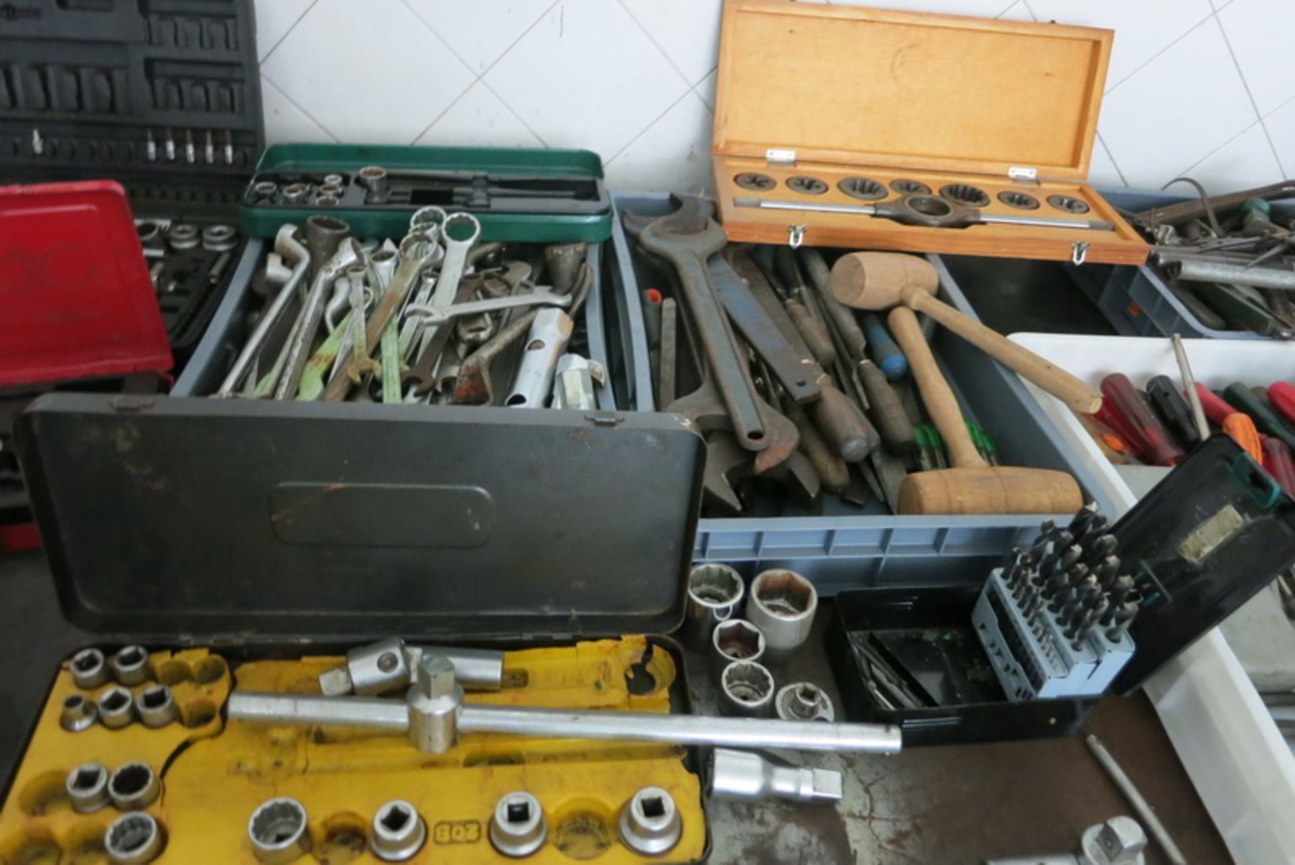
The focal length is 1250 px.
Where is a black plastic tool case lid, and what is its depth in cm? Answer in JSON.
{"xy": [363, 518], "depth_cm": 76.6}
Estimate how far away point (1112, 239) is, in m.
1.15
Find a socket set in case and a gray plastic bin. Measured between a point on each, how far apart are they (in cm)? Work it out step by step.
Socket set in case: at (432, 183), depth ≈ 112.5 cm
Gray plastic bin: at (850, 527), depth ≈ 87.3 cm
Offset across the image ≈ 44.4 cm
Depth offset = 112.5 - 87.3 = 25.2 cm
Distance = √(offset across the image² + depth offset²) = √(44.4² + 25.2²) = 51.1 cm
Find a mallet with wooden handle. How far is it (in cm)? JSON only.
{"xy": [920, 297], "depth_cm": 107.8}
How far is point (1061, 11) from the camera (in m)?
1.20
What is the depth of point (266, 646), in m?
0.81
